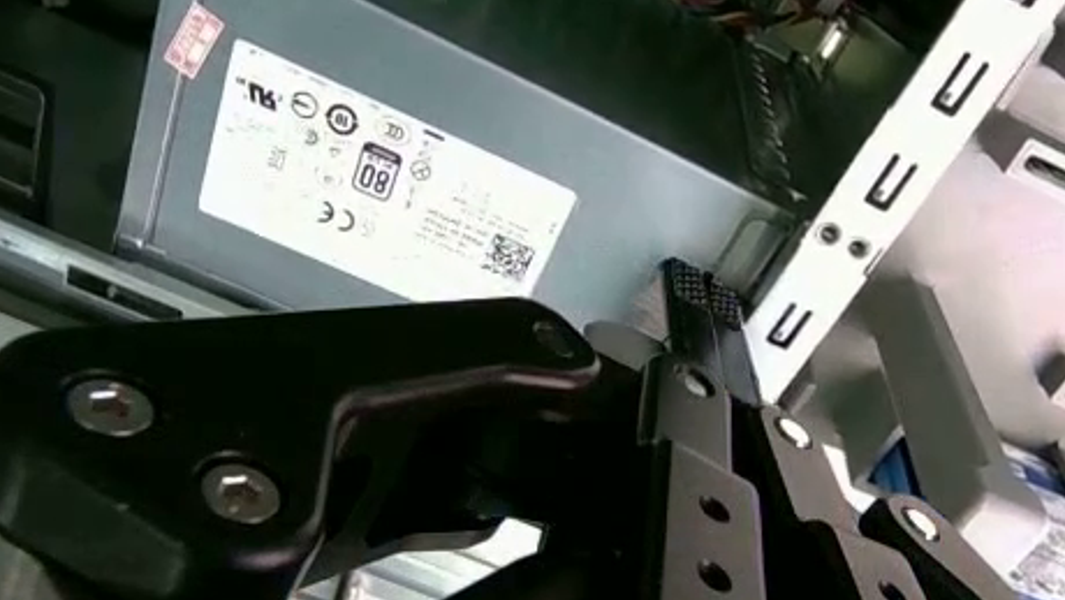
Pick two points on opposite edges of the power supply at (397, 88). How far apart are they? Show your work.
Real span ≈ 15.8 cm
Opposite edges: (146, 76), (773, 106)
Span in the image = √((773 − 146)² + (106 − 76)²) = 628 px
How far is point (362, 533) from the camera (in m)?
0.098
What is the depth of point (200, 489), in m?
0.070
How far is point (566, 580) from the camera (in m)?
0.088
